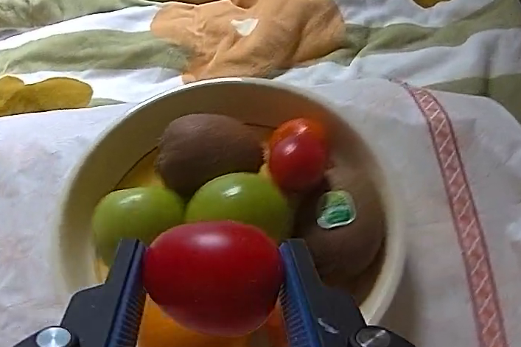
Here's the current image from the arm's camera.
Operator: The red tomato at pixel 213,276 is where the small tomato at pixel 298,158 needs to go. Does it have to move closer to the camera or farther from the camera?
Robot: Closer.
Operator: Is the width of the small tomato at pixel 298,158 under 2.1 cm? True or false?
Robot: False.
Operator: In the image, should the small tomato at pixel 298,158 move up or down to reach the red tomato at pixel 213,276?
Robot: Down.
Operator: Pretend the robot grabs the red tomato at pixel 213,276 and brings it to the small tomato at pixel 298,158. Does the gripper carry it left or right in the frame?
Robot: Right.
